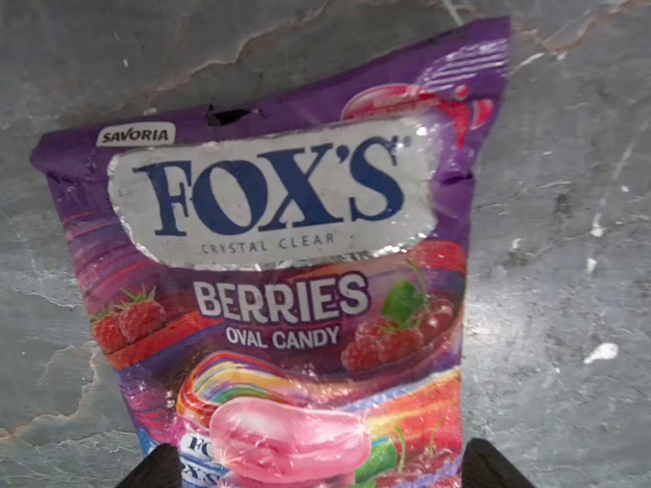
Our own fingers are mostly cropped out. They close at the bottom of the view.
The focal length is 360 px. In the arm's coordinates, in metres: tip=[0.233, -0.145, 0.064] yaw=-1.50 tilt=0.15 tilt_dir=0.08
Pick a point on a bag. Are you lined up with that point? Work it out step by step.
Bag: at (266, 228)
Going straight down, the gripper lands at: (318, 412)
Gap right in the picture ~ -0.013 m
Gap up in the picture ~ 0.055 m
Picture right, in the arm's axes = (cos(yaw), sin(yaw)) = (cos(-1.50), sin(-1.50)) = (0.071, -0.997)
Picture up, in the arm's axes = (-sin(yaw), cos(yaw)) = (0.997, 0.071)
Move = gap right * picture right + gap up * picture up = -0.013 * (0.071, -0.997) + 0.055 * (0.997, 0.071) = (0.054, 0.017) m
Target = tip + move = (0.233, -0.145) + (0.054, 0.017) = (0.287, -0.128) m
Length of the move = sqrt(0.054**2 + 0.017**2) = 0.057 m
Lined up (within 0.02 m)? 0.057 >= 0.02, so no
